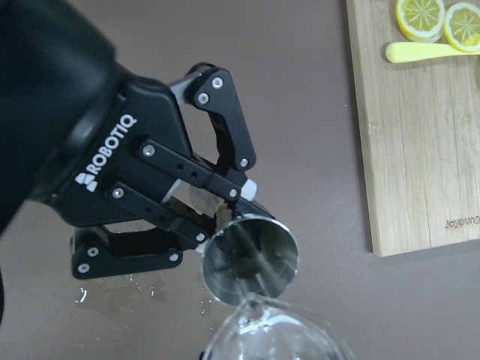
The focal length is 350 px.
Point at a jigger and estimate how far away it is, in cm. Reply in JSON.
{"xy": [250, 259], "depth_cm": 19.3}
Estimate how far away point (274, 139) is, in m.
0.384
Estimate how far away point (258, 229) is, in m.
0.194
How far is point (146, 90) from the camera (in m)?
0.160
